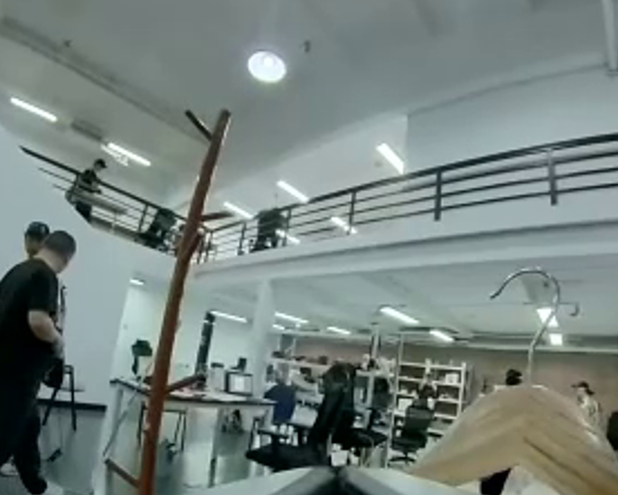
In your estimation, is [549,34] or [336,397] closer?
[336,397]

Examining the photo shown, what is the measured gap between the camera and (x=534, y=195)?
333.1cm

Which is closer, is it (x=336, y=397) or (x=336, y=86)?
(x=336, y=397)

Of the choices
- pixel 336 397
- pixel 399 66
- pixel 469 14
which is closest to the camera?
pixel 336 397

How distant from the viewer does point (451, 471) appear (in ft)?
0.485

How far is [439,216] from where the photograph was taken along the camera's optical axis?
4044mm

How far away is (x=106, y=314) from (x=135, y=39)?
4.424 meters

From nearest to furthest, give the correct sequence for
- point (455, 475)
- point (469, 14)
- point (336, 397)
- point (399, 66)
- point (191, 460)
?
point (455, 475) → point (336, 397) → point (191, 460) → point (469, 14) → point (399, 66)

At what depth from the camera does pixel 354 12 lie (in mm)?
4417

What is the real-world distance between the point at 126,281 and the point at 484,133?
5603mm

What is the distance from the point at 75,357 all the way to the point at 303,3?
578.7 cm

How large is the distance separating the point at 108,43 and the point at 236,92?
7.800 feet

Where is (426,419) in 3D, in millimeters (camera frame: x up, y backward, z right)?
(-2879, -4990, 1977)

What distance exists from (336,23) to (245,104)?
217.8 centimetres

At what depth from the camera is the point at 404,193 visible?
15.094ft

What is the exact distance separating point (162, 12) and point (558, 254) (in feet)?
20.262

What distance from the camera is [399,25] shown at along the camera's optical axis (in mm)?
4440

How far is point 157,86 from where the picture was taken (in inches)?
230.82

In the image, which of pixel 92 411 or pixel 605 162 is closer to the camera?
pixel 605 162

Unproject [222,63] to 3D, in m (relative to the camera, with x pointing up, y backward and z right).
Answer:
(3.069, -5.375, -1.435)

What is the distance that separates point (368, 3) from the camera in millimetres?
4263

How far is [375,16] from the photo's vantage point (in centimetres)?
441.7

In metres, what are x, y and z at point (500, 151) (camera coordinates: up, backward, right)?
(1.303, -3.961, 2.417)
